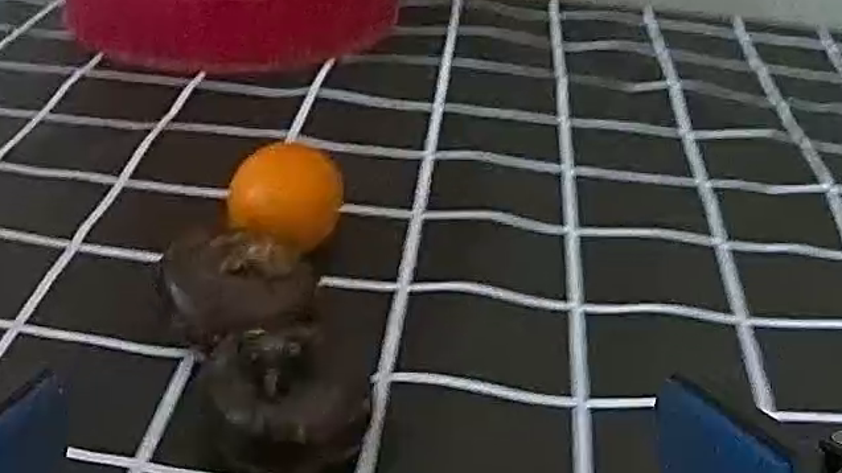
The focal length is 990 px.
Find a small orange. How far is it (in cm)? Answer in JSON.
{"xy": [287, 188], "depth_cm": 26.1}
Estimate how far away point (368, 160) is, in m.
0.331
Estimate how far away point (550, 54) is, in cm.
42.2
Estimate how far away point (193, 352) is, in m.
0.237
